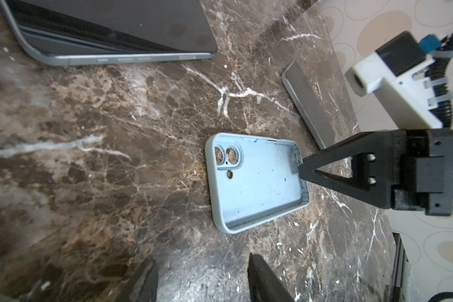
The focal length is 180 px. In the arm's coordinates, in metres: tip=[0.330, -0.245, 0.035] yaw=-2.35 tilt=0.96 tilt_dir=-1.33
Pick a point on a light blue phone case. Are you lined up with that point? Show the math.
Light blue phone case: at (256, 185)
Going straight down, the gripper lands at: (174, 260)
Gap right in the picture ≈ 0.084 m
Gap up in the picture ≈ 0.053 m
Picture right, in the arm's axes = (cos(yaw), sin(yaw)) = (cos(-2.35), sin(-2.35)) = (-0.703, -0.711)
Picture up, in the arm's axes = (-sin(yaw), cos(yaw)) = (0.711, -0.703)
Move = gap right × picture right + gap up × picture up = 0.084 × (-0.703, -0.711) + 0.053 × (0.711, -0.703) = (-0.021, -0.097) m
Goal = tip + move = (0.330, -0.245) + (-0.021, -0.097) = (0.309, -0.342) m
Distance to move = √((-0.021)² + (-0.097)²) = 0.099 m
Lined up (within 0.02 m)? 0.099 ≥ 0.02, so no
